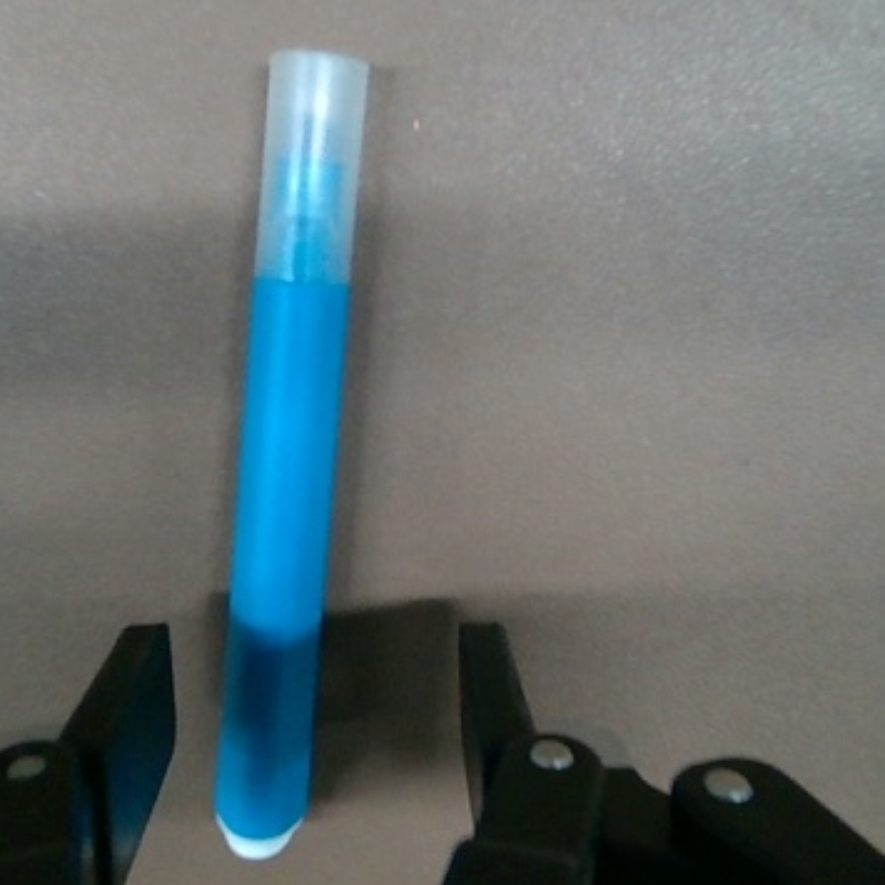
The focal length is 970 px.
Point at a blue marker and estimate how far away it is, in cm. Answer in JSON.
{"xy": [317, 90], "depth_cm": 14.2}
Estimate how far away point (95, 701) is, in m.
0.132
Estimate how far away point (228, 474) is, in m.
0.161
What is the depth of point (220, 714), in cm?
16.5
